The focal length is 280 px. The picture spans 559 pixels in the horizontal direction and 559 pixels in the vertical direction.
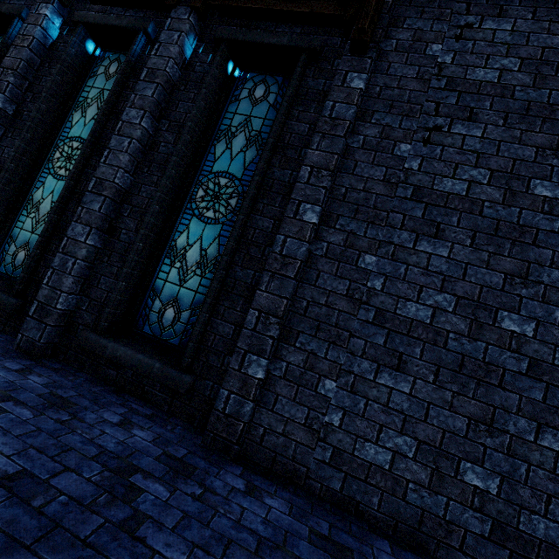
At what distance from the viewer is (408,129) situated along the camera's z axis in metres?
3.51

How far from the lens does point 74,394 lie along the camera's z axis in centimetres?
321

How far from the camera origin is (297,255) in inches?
133

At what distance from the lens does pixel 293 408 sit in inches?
122

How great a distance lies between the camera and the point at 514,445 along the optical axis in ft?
8.82

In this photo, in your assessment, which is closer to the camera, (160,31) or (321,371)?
(321,371)

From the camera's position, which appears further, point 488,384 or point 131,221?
point 131,221

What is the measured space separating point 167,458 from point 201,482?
16.7 inches

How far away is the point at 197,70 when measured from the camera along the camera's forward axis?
15.0 feet

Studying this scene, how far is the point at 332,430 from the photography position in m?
2.99

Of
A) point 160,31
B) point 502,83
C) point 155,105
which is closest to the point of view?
point 502,83

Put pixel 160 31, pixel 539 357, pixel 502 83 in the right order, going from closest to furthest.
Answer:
pixel 539 357 → pixel 502 83 → pixel 160 31

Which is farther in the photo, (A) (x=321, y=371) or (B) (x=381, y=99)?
(B) (x=381, y=99)

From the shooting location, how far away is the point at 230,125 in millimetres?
4531

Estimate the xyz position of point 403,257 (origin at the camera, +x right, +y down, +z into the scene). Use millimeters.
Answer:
(1432, -256, 3215)

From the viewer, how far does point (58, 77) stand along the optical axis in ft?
16.5

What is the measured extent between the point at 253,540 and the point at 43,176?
20.6ft

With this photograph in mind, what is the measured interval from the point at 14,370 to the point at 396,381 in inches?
171

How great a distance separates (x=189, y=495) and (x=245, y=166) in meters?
4.08

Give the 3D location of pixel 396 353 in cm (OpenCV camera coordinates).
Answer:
(127, 80, 303)

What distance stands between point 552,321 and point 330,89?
376cm

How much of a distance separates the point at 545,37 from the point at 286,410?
5.47m

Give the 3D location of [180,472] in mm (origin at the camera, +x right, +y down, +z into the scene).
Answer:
(-898, 1746, 2533)
